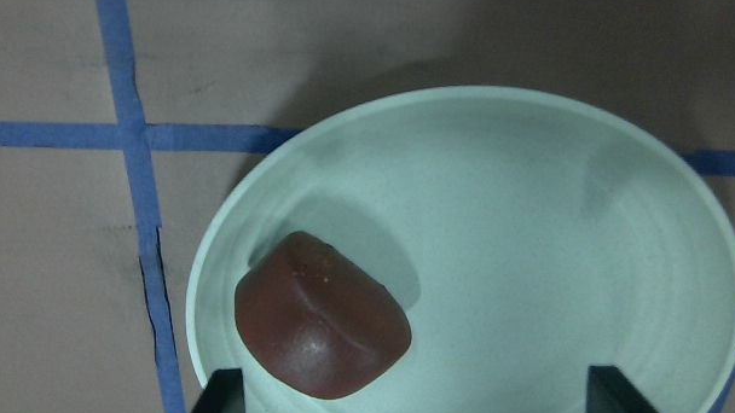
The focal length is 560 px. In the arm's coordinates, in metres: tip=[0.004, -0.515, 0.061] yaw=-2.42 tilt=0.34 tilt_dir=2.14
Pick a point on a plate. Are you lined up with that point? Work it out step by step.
Plate: pixel (547, 243)
Spot straight below the gripper: (408, 261)
Offset right in the image ~ 0.052 m
Offset up in the image ~ 0.009 m
Image right, in the arm's axes = (cos(yaw), sin(yaw)) = (cos(-2.42), sin(-2.42)) = (-0.751, -0.661)
Image up, in the arm's axes = (-sin(yaw), cos(yaw)) = (0.661, -0.751)
Move = offset right * image right + offset up * image up = 0.052 * (-0.751, -0.661) + 0.009 * (0.661, -0.751) = (-0.033, -0.041) m
Goal = tip + move = (0.004, -0.515) + (-0.033, -0.041) = (-0.029, -0.556) m
Length of the move = sqrt((-0.033)**2 + (-0.041)**2) = 0.053 m
Lined up (within 0.02 m)? 0.053 >= 0.02, so no
